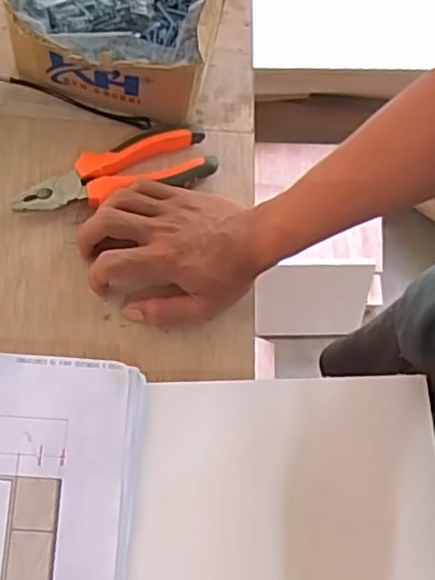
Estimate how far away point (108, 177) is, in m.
0.527
